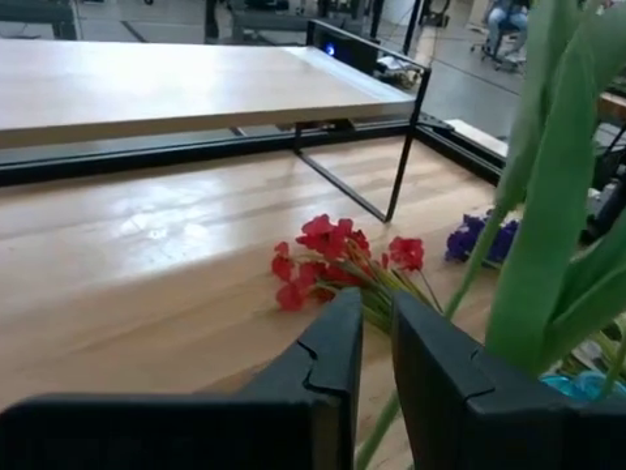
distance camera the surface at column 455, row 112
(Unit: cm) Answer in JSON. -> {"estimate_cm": 383.7}
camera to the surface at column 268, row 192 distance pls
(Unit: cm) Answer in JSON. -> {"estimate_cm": 52.7}
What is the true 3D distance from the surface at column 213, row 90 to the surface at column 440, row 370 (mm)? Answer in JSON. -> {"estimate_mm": 331}
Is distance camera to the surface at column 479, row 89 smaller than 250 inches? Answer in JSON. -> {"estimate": true}
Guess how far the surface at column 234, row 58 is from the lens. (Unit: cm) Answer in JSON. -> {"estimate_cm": 44.7}
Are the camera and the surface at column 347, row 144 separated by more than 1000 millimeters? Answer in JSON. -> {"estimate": false}
